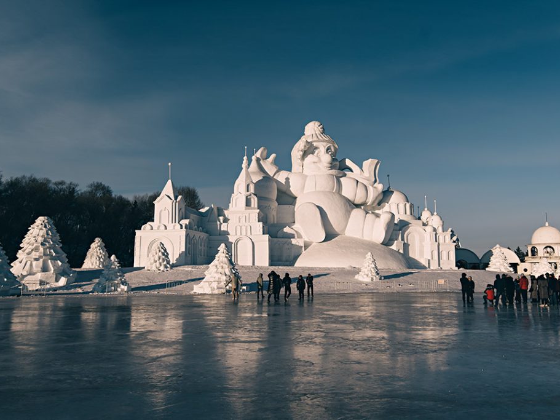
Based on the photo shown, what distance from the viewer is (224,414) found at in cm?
480

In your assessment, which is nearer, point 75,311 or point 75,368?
point 75,368

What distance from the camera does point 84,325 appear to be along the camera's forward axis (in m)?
12.2

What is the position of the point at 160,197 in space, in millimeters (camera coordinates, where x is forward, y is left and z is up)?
(45806, 10811, 1112)

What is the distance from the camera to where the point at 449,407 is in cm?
500

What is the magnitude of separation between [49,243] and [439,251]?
1566 inches

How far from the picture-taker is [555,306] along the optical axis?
1833 cm

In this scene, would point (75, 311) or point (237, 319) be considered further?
point (75, 311)

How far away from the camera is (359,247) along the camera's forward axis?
4825 centimetres

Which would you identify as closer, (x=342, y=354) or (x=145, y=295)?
(x=342, y=354)

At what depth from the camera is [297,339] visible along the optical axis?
31.4ft

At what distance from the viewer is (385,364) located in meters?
7.06

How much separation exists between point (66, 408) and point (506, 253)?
7068 centimetres

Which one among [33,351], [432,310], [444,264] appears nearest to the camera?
[33,351]

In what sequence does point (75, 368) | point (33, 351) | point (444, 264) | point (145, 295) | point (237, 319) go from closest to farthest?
point (75, 368) < point (33, 351) < point (237, 319) < point (145, 295) < point (444, 264)

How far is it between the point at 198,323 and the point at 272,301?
9.27 meters

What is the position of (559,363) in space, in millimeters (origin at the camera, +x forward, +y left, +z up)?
(7219, -4068, -2236)

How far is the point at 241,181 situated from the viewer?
51.2m

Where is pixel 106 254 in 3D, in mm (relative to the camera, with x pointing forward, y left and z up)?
(44023, 15124, -3853)

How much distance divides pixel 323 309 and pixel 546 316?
673cm

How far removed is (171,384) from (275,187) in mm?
49211

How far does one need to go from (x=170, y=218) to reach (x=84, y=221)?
20.9 m

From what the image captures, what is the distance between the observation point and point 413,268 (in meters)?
52.4
